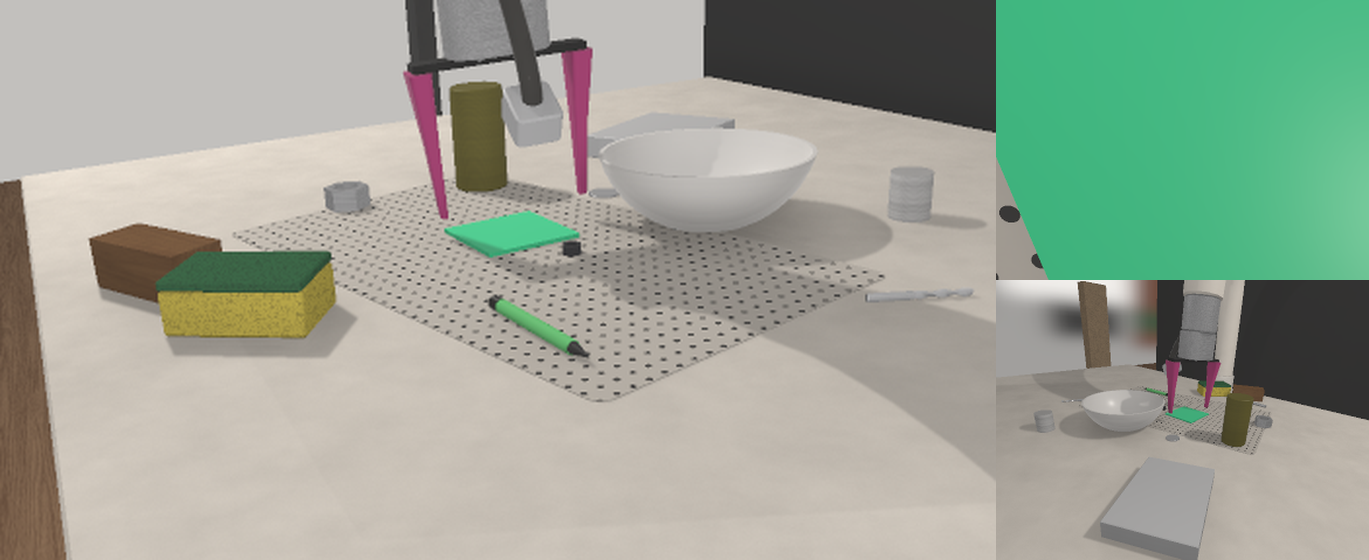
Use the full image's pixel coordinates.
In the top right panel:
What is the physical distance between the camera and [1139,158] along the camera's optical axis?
0.323 ft

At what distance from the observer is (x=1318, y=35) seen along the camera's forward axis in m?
0.087

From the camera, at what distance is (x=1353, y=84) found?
0.090 meters

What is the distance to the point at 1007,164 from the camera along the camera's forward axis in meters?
0.101

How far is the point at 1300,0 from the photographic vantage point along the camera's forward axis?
84 millimetres

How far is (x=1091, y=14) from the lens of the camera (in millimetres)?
87

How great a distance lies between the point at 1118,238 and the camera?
10.7cm

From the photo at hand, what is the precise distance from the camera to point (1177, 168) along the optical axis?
0.325 feet

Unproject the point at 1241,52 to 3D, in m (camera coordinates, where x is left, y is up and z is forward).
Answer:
(-0.008, 0.012, 0.089)

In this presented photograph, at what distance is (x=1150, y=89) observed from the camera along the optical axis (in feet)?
0.303
